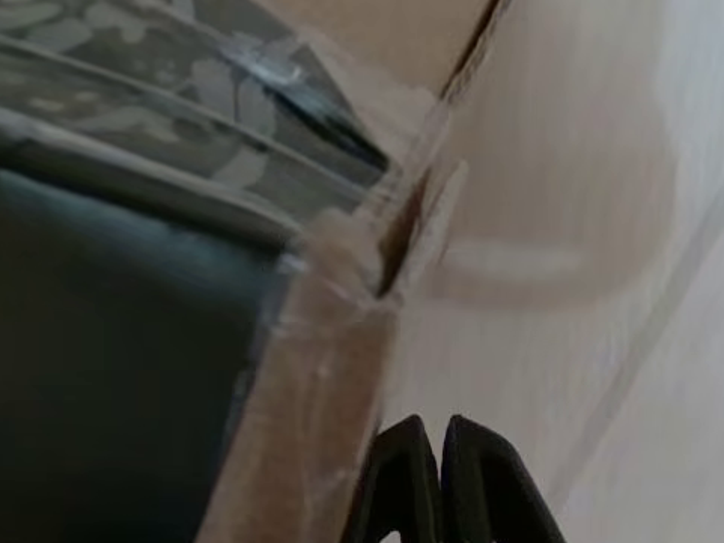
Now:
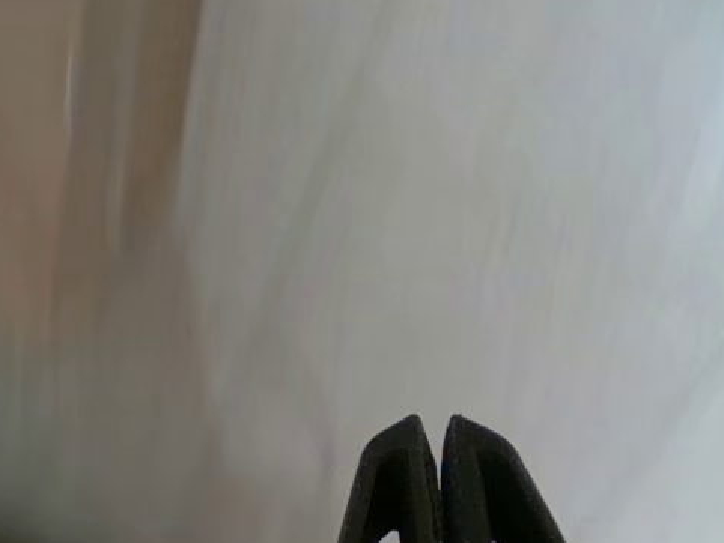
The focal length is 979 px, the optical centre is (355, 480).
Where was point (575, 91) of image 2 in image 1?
out of view
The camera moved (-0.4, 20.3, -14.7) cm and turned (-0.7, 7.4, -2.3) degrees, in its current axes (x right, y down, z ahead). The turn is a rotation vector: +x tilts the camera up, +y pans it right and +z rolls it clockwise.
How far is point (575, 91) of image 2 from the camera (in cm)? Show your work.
Match in image 1: out of view, so can't triangulate
Depth ≈ 38.1 cm
